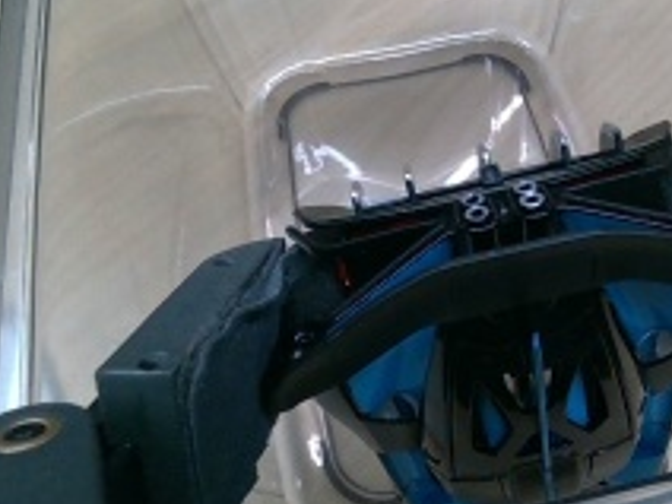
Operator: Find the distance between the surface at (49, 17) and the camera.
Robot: 147 millimetres.
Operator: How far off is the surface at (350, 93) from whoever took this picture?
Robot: 294 millimetres.
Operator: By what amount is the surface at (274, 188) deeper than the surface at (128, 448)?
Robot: 205 millimetres.
